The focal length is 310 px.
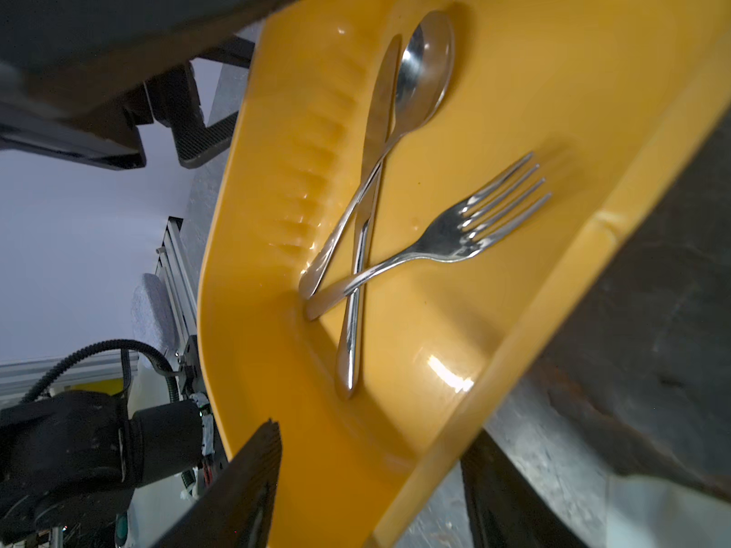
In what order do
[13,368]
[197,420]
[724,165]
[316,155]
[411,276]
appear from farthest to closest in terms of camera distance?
[13,368] → [197,420] → [316,155] → [411,276] → [724,165]

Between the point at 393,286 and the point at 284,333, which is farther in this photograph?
the point at 284,333

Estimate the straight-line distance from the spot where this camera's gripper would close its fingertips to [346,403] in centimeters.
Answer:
8.2

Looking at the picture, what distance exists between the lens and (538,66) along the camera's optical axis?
0.366 feet

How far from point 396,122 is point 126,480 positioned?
0.32 metres

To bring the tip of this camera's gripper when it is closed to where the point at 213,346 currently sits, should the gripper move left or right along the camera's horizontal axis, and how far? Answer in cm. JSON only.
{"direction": "left", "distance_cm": 8.4}

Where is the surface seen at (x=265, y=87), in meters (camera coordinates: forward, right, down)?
(0.153, -0.050, -0.088)

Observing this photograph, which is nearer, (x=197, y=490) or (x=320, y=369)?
(x=320, y=369)

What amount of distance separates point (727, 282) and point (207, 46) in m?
0.15

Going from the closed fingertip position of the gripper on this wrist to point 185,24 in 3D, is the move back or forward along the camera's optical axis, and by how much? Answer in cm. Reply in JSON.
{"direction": "back", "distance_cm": 2.9}

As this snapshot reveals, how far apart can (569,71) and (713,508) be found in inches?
5.03

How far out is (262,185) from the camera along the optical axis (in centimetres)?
17.4

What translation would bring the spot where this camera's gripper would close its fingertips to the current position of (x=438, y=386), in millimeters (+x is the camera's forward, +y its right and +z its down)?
(45, 33, 0)

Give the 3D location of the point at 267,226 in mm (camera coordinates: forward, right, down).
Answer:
(186, -59, -27)

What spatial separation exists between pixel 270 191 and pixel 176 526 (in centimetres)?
14.8

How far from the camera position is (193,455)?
29.7cm

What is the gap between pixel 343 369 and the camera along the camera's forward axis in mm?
175

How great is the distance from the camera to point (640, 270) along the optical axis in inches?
3.73

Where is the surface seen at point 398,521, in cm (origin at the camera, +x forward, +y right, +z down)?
(8.7, 0.9, 6.3)

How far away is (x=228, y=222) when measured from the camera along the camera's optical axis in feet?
0.57

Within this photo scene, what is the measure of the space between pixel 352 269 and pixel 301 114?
85 millimetres

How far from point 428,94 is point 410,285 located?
0.277ft

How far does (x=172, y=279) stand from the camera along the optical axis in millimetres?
471

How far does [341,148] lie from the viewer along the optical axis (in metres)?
0.18

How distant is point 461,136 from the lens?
0.442 feet

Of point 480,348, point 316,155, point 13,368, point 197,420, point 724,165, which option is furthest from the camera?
point 13,368

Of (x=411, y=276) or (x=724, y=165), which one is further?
(x=411, y=276)
